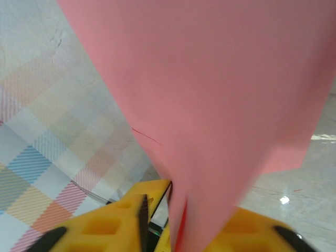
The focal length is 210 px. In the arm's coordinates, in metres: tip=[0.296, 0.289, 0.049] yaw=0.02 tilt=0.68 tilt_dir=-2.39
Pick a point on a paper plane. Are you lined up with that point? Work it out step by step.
Paper plane: pixel (210, 95)
Spot straight below the gripper: (204, 142)
Gap right in the image ≈ -0.002 m
Gap up in the image ≈ 0.035 m
Image right, in the arm's axes = (cos(yaw), sin(yaw)) = (cos(0.02), sin(0.02)) = (1.000, 0.020)
Image up, in the arm's axes = (-sin(yaw), cos(yaw)) = (-0.020, 1.000)
Move = gap right × image right + gap up × image up = -0.002 × (1.000, 0.020) + 0.035 × (-0.020, 1.000) = (-0.003, 0.035) m
Goal = tip + move = (0.296, 0.289) + (-0.003, 0.035) = (0.293, 0.324) m
Distance to move = √((-0.003)² + 0.035²) = 0.035 m
Lined up (within 0.02 m)? 0.035 ≥ 0.02, so no
